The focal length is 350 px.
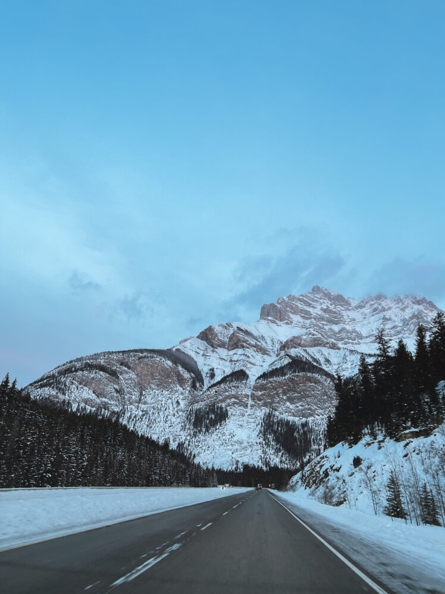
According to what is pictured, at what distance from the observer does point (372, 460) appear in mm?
42354

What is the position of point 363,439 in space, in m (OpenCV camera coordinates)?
(22.56, 22.95, 55.89)

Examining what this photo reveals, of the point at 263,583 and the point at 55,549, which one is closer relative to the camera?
the point at 263,583

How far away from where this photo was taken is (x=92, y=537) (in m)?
10.6

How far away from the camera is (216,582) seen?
6001mm

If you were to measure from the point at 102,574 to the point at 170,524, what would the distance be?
31.9ft

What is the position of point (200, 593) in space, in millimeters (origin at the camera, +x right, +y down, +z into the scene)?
(-330, 4538, 5323)

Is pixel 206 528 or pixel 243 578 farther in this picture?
pixel 206 528

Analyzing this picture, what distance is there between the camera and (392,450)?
39.2 metres

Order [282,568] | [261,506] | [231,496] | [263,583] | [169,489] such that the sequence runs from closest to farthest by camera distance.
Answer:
[263,583], [282,568], [261,506], [169,489], [231,496]

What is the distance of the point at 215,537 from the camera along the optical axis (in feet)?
37.3

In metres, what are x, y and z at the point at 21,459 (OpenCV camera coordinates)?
(-27.53, 22.43, 48.02)

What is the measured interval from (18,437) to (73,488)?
16052mm

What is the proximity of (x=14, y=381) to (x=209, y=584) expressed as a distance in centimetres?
6921

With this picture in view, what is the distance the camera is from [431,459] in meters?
29.5

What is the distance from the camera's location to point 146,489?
45.4 metres

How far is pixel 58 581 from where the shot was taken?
18.5ft

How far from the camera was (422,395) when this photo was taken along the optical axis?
50399mm

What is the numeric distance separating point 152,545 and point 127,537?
1765 mm

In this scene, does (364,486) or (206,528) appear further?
(364,486)

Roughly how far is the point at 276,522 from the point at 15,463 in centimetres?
4444

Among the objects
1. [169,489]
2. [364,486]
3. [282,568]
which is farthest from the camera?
[169,489]

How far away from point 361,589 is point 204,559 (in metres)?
3.44
